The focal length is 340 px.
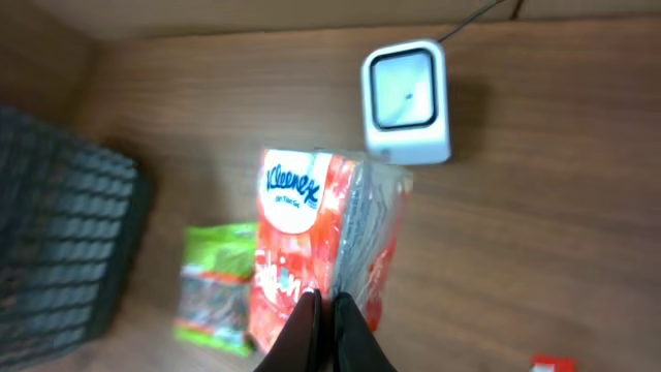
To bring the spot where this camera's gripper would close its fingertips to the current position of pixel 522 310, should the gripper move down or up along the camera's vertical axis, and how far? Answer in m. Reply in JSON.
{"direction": "down", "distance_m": 0.095}

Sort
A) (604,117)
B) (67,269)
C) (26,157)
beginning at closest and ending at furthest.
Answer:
(604,117) < (26,157) < (67,269)

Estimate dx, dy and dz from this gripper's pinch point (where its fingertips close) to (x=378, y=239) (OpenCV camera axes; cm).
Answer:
(1.6, -1.8, 0.9)

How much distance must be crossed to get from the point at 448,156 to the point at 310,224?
0.330 metres

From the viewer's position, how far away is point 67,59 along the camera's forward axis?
2.457 feet

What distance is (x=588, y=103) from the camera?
358 mm

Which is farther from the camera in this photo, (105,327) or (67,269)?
(105,327)

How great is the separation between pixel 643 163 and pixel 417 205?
8.79 inches

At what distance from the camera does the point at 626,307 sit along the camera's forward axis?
0.312 meters

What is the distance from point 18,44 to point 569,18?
95.6 centimetres

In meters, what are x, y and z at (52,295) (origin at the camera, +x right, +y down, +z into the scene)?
(-0.401, 0.160, 0.483)

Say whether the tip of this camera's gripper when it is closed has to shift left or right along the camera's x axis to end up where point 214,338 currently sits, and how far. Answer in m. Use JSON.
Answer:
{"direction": "left", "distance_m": 0.155}

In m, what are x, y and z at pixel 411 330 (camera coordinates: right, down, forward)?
(0.097, 0.166, 0.382)

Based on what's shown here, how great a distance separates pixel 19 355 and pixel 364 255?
618 mm

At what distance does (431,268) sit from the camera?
15.25 inches

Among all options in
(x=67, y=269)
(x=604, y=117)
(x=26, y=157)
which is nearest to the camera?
(x=604, y=117)

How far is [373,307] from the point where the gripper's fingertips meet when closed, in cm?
2.6

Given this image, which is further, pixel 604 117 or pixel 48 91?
pixel 48 91

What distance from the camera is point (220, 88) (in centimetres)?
58.9

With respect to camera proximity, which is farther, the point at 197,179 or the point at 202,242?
the point at 197,179

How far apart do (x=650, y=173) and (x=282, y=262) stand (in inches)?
15.77

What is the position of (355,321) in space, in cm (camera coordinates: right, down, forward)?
(0.6, 3.0, 7.3)

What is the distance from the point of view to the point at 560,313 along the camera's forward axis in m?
0.330

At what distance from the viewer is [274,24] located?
0.550 metres

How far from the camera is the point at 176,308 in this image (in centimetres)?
52.3

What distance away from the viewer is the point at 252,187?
0.515m

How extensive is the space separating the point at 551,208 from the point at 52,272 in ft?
2.135
